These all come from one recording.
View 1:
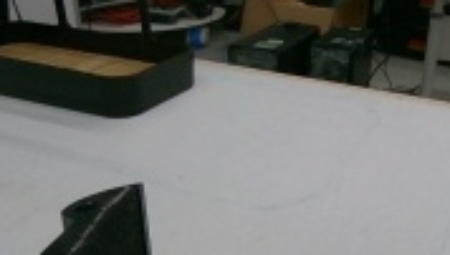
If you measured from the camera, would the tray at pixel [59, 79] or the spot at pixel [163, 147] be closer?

the spot at pixel [163, 147]

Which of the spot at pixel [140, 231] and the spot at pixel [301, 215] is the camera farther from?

the spot at pixel [301, 215]

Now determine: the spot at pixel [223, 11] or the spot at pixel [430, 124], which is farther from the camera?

the spot at pixel [223, 11]

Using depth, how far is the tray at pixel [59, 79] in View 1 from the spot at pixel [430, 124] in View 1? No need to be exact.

26 cm

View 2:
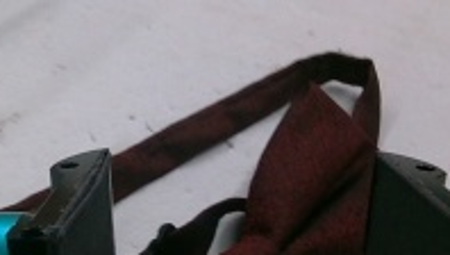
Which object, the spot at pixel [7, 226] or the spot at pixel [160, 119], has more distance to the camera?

the spot at pixel [160, 119]

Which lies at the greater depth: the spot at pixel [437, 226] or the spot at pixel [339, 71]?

the spot at pixel [339, 71]

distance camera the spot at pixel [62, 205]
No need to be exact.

8 cm

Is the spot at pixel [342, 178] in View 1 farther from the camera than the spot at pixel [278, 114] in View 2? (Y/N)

Y

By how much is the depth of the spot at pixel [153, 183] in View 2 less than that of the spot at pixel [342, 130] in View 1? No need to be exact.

20 cm

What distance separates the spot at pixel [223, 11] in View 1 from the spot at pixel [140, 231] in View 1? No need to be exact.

311 cm

